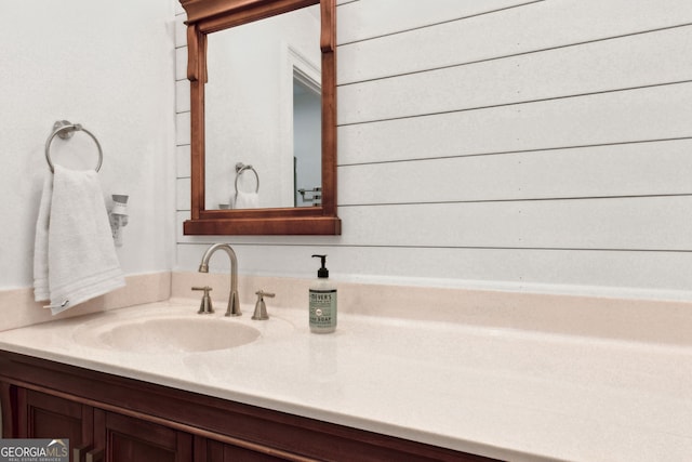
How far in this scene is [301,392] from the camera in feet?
2.23

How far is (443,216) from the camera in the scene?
1129 mm

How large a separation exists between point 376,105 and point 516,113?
365 millimetres

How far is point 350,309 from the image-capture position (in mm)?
1211

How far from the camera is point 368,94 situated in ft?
3.98

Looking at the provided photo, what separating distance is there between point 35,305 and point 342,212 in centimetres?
85

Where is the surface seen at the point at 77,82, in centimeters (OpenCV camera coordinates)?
(-76, -42, 124)

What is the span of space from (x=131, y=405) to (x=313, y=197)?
27.3 inches

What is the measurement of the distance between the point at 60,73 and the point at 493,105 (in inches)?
45.5

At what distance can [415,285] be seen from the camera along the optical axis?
1.15m

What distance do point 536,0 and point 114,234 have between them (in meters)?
1.31

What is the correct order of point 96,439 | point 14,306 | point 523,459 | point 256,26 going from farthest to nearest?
point 256,26 > point 14,306 > point 96,439 > point 523,459

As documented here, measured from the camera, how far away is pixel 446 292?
1.10m

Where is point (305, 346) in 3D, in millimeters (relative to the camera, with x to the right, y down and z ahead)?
(-87, 247, 932)

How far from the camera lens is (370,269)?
4.01ft

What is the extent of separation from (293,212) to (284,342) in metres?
0.45

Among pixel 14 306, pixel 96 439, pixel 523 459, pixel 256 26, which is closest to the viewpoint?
pixel 523 459

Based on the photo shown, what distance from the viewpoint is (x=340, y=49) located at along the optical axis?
4.09 feet

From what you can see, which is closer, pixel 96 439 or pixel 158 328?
pixel 96 439

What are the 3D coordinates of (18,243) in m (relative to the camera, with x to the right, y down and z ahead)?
(-0.84, 0.03, 1.11)

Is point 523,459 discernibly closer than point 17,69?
Yes

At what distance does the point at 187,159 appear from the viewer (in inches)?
59.4
